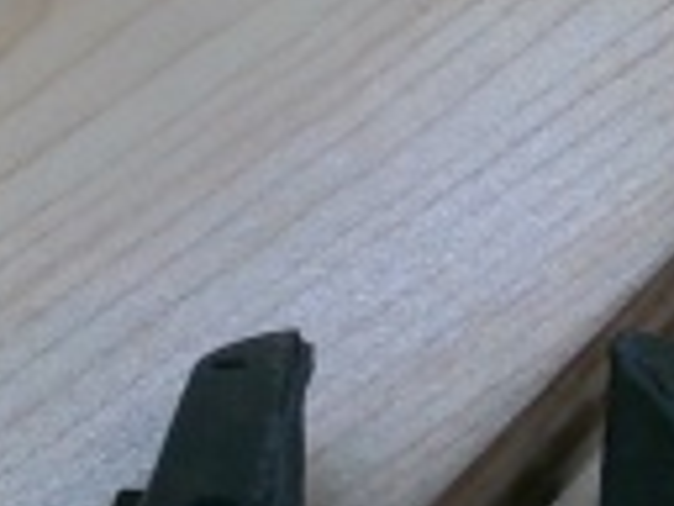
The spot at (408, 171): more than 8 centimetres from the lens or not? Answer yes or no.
yes
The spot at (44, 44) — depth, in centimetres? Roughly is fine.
About 14 centimetres.
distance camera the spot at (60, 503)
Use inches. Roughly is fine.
Roughly 4 inches.
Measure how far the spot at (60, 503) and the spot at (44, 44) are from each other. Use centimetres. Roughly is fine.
Straight line: 6 centimetres.
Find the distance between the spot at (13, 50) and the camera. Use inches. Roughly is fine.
5 inches, roughly.
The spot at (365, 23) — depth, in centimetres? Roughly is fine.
Somewhere near 14 centimetres.
